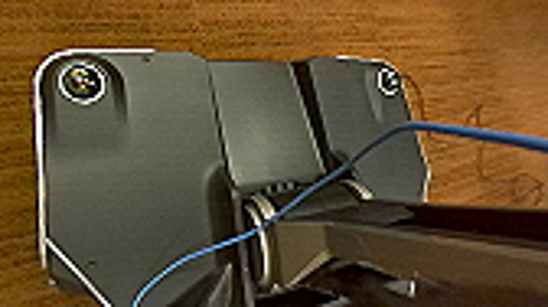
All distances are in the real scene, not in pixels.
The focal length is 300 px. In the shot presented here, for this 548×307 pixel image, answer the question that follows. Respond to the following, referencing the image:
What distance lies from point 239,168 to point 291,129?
0.128 meters

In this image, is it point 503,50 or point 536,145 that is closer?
point 536,145

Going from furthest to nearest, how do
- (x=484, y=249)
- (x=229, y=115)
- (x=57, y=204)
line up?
(x=229, y=115) → (x=57, y=204) → (x=484, y=249)

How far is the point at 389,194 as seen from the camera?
555 mm

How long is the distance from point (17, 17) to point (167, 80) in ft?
1.180

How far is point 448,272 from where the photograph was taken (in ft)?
0.539

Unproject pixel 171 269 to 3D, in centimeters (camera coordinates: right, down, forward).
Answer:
(-12.4, 14.1, 35.9)

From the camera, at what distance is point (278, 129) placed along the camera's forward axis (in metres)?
0.527

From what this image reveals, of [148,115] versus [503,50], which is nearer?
[148,115]

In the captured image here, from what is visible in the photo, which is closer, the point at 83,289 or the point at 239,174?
the point at 83,289

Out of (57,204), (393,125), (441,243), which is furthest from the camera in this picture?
(393,125)

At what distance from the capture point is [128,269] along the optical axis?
362mm

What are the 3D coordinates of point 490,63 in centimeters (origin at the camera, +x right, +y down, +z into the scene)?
(83.7, -34.7, 114.1)

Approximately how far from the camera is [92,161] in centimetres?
37.6

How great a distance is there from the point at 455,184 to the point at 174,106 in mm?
1019

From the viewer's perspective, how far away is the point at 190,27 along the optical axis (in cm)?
67.4

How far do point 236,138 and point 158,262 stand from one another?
21.6 cm

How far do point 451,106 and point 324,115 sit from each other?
71.8 centimetres

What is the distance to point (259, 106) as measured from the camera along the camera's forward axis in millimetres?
528

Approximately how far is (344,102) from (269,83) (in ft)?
0.479

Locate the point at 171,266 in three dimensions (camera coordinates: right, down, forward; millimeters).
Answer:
(-125, 137, 359)

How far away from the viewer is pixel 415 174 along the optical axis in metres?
0.595

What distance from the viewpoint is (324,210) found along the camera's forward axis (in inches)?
14.58
